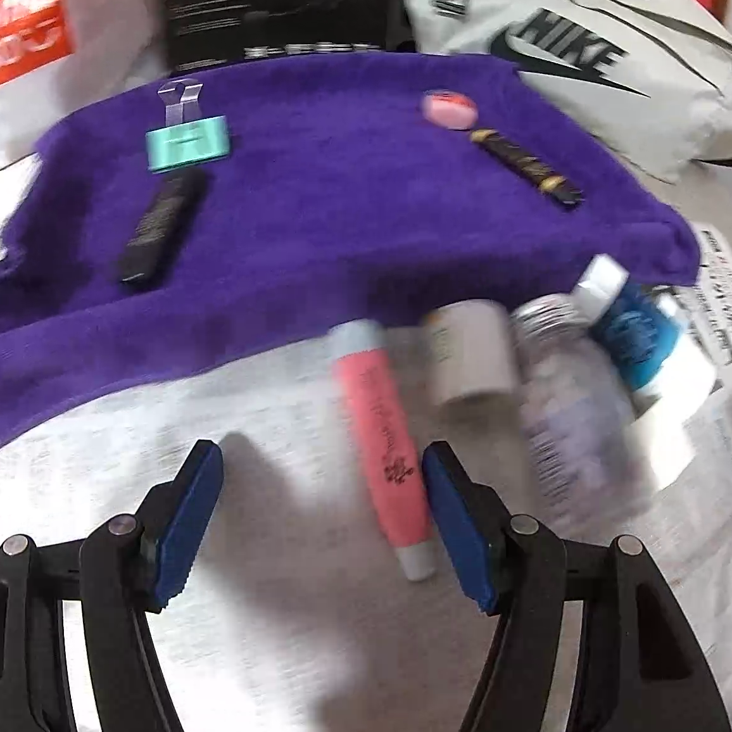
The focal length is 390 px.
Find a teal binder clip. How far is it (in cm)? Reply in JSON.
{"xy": [191, 138], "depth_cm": 19.1}
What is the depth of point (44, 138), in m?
0.187
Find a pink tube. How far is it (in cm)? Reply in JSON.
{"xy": [391, 470], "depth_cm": 10.5}
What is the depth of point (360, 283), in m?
0.117
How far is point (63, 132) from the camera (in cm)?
18.4
